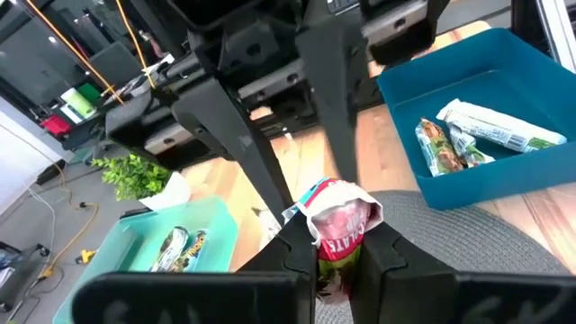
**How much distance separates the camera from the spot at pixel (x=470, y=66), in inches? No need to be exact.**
~18 inches

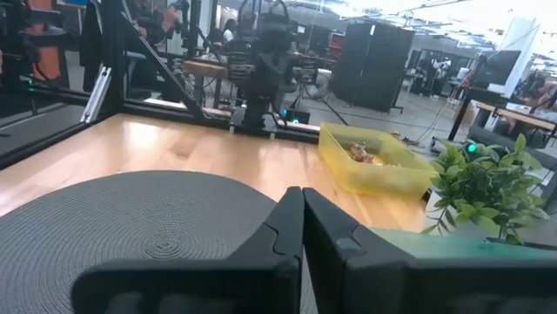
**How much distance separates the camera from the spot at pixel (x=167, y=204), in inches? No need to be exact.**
~16 inches

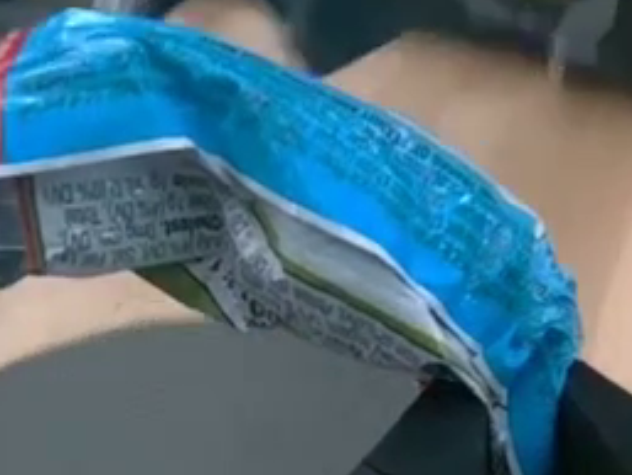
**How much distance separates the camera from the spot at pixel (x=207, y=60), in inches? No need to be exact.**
~4 inches

